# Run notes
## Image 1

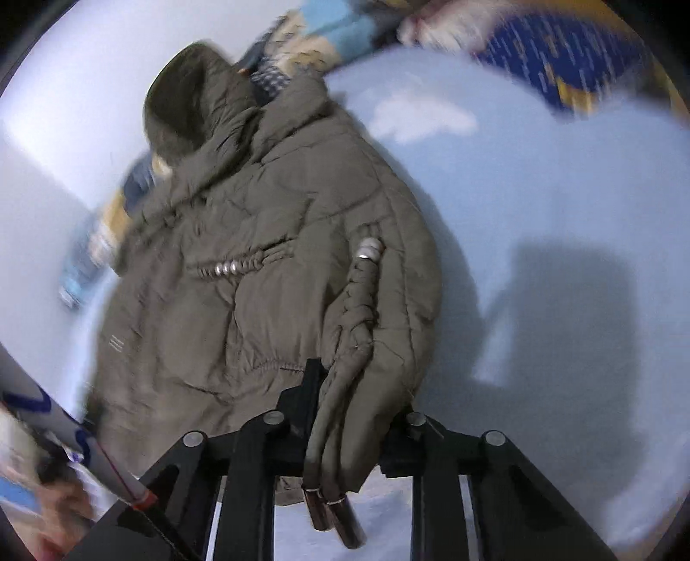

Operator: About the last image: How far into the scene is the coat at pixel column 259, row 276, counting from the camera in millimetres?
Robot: 173 millimeters
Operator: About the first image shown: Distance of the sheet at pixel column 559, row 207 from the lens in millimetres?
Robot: 125 millimeters
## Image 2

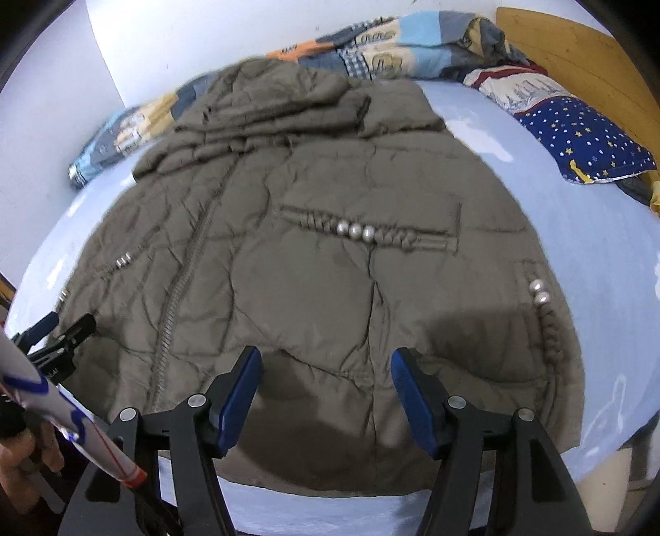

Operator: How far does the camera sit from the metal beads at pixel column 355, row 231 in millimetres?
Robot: 168 millimeters
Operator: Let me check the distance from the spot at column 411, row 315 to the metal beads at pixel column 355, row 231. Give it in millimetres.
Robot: 68 millimeters
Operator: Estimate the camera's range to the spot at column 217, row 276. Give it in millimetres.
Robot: 169 millimeters
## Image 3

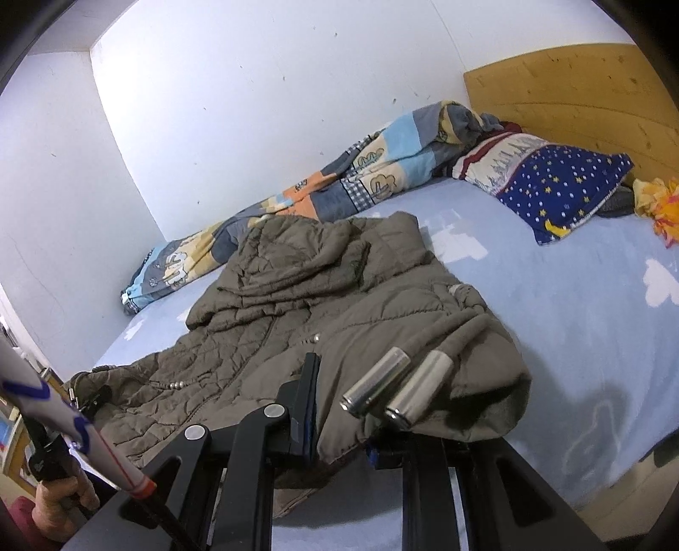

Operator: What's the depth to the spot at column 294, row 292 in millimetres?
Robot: 405 millimeters
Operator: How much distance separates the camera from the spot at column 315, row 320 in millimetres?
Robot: 371 millimeters
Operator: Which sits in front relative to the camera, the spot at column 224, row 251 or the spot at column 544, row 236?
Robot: the spot at column 544, row 236
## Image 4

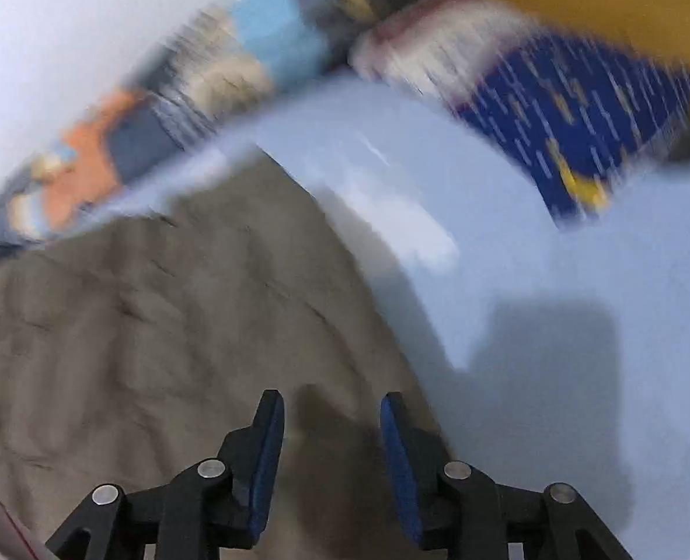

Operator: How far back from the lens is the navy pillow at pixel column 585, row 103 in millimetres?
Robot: 293 millimeters
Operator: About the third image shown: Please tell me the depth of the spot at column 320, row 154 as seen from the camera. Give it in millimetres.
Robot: 1139 millimeters
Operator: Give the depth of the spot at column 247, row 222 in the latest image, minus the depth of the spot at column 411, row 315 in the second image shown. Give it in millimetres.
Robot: 63 millimeters
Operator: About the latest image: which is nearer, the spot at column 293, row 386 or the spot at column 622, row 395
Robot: the spot at column 293, row 386
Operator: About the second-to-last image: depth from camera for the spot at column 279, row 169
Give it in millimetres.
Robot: 1180 millimeters
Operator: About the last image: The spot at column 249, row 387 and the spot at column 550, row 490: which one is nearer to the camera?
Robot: the spot at column 550, row 490
